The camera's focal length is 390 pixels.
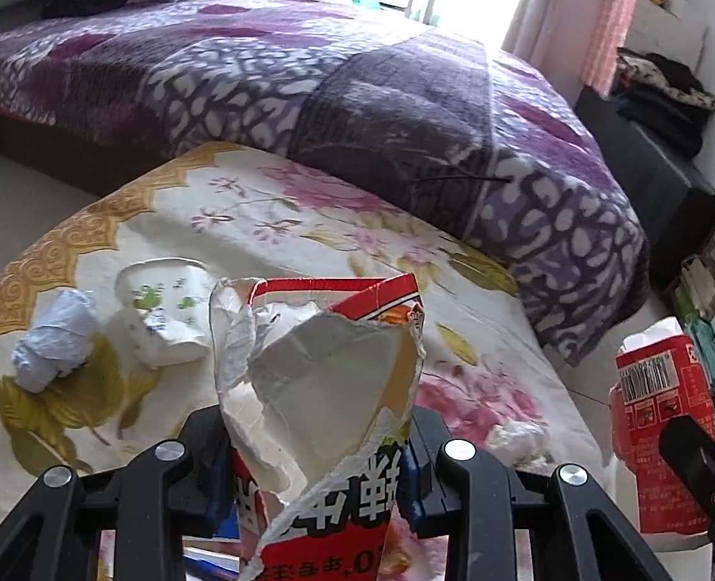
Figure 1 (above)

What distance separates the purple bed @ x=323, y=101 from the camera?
Approx. 477 millimetres

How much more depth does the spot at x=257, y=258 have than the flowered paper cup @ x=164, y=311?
Approx. 87 millimetres

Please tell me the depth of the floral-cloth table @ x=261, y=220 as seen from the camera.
Approx. 387 millimetres

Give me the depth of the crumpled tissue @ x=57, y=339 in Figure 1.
Approx. 211 millimetres

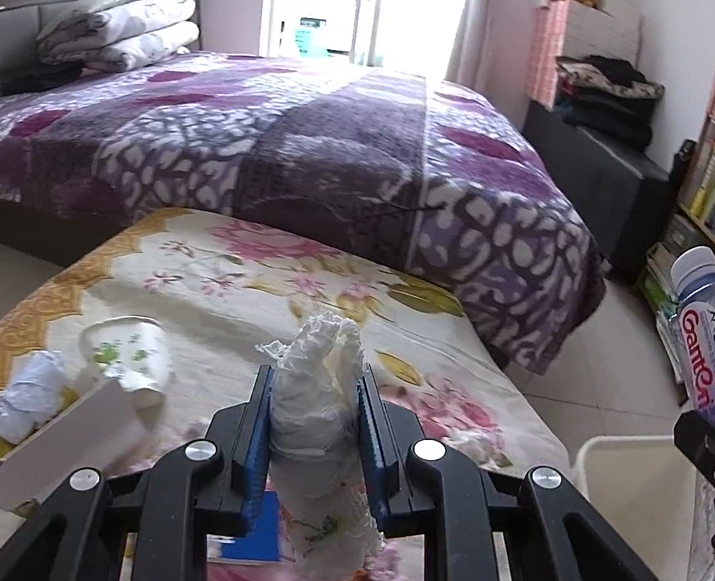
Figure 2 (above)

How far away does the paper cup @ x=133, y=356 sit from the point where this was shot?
Approx. 281 millimetres

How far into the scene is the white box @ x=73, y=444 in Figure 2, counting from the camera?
Approx. 195 millimetres

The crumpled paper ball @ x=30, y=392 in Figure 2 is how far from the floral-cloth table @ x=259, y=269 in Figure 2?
Approx. 287 millimetres

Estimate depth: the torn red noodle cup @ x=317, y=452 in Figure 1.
Approx. 72 millimetres

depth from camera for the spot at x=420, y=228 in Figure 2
Approx. 514 millimetres

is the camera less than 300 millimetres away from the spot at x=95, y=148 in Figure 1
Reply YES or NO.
NO

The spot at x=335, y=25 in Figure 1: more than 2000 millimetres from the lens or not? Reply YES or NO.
NO

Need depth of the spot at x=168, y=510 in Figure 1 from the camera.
Approx. 58 millimetres

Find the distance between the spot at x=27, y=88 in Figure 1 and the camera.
Approx. 543 millimetres

